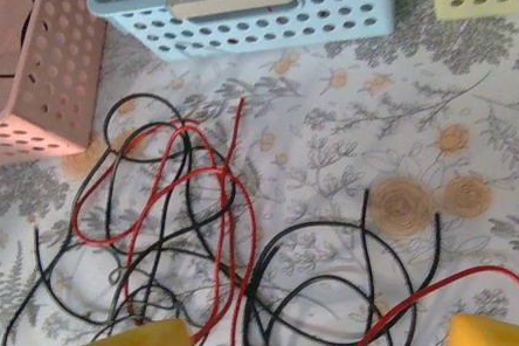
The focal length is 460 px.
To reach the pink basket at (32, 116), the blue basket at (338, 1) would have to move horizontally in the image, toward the left.
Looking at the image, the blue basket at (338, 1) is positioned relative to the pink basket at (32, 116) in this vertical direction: up.
